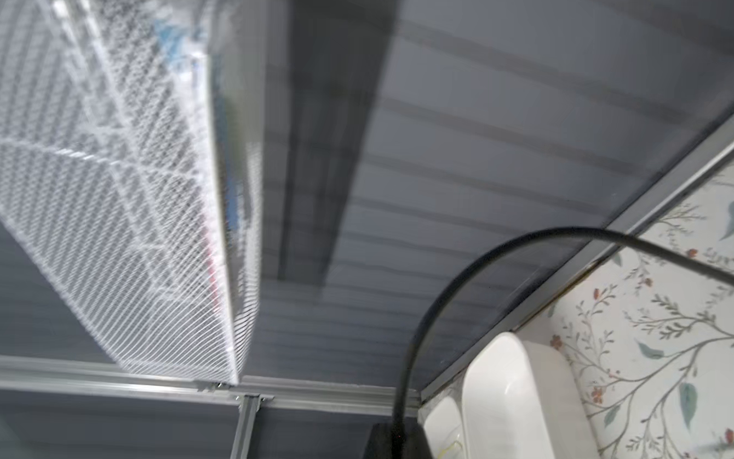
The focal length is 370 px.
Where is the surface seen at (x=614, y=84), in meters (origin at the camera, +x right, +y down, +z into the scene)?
(0.191, -0.104, 0.268)

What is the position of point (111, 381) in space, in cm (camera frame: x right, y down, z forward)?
(-50.6, 28.6, 78.2)

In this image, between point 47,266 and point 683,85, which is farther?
point 683,85

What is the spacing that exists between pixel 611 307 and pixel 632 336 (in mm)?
35

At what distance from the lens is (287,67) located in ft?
0.909

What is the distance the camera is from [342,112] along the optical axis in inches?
11.94

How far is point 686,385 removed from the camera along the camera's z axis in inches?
10.39

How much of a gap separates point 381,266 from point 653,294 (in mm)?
289

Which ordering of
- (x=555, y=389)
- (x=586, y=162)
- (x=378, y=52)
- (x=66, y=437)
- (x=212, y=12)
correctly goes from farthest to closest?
(x=66, y=437) → (x=555, y=389) → (x=586, y=162) → (x=378, y=52) → (x=212, y=12)

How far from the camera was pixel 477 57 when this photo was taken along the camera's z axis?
0.260 meters

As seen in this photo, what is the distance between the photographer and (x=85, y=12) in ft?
0.461

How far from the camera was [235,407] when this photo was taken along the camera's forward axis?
81.4 cm

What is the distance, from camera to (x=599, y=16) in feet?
0.765

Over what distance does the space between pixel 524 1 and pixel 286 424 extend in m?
0.837

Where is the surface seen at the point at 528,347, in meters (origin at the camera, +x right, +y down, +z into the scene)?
(0.170, 0.117, 0.371)

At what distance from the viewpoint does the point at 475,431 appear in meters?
0.459

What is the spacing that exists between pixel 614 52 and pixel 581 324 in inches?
10.14

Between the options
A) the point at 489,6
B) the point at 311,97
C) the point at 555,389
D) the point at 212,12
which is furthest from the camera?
the point at 555,389

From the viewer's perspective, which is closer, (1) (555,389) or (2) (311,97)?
(2) (311,97)

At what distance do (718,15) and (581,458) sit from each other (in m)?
0.341

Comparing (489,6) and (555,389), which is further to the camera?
(555,389)

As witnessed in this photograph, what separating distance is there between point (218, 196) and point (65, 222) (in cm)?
10.0

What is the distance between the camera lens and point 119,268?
0.260 m
